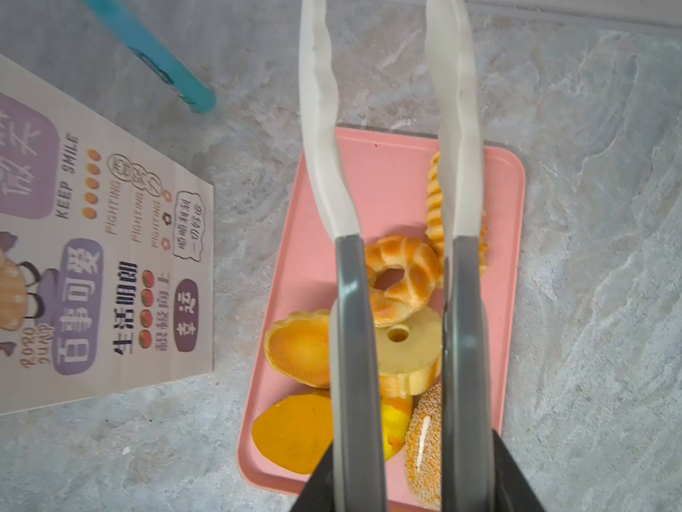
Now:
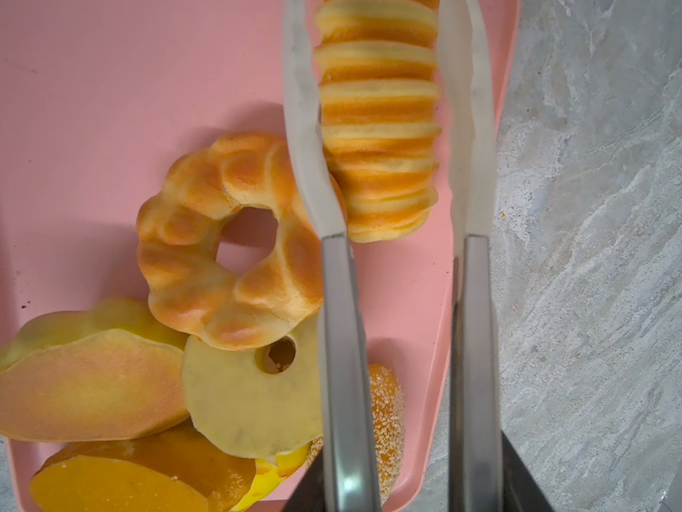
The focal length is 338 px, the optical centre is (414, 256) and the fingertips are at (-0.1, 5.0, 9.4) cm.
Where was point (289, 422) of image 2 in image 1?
[404, 362]
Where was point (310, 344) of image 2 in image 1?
[416, 330]
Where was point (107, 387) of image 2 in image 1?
[316, 348]
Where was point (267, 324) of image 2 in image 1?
[398, 306]
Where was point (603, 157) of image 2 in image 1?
[599, 246]
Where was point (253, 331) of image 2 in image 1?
[391, 309]
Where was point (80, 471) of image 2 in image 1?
[287, 407]
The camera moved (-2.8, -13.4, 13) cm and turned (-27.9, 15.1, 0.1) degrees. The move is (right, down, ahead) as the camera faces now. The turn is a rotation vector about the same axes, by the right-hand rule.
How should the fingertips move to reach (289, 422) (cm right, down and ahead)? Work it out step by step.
Same point in image 1: (404, 362)
Lens distortion: small
With the camera's turn undone = (404, 362) rotated by (27.9, -15.1, -0.1) degrees = (312, 193)
Parallax in y = 193 - 422 = -229 px
Pixels from centre = 193 - 256 = -63 px
Depth = (focal length * move down - pixels from centre * move ahead) / parallax = (338 * (-13.4) - (-63) * 13) / (-229) = (-4529.2 - (-819)) / (-229) = -3710.2 / (-229) = 16.2 cm
Right of the camera ≈ -5.9 cm
Down from the camera ≈ 7.4 cm
Offset = (right, down, depth) - fingertips = (-5.9, 7.4, 16.2) - (-0.1, 5.0, 9.4) = (-5.8, 2.4, 6.8) cm
Is that point where the fingertips would close? no
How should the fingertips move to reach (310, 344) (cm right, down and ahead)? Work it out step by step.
Same point in image 1: (416, 330)
Lens distortion: small
With the camera's turn undone = (416, 330) rotated by (27.9, -15.1, -0.1) degrees = (322, 161)
Parallax in y = 161 - 344 = -183 px
Pixels from centre = 161 - 256 = -95 px
Depth = (focal length * move down - pixels from centre * move ahead) / parallax = (338 * (-13.4) - (-95) * 13) / (-183) = (-4529.2 - (-1235)) / (-183) = -3294.2 / (-183) = 18.0 cm
Right of the camera ≈ -5.5 cm
Down from the camera ≈ 4.3 cm
Offset = (right, down, depth) - fingertips = (-5.5, 4.3, 18.0) - (-0.1, 5.0, 9.4) = (-5.4, -0.7, 8.6) cm
Is that point where the fingertips would close? no
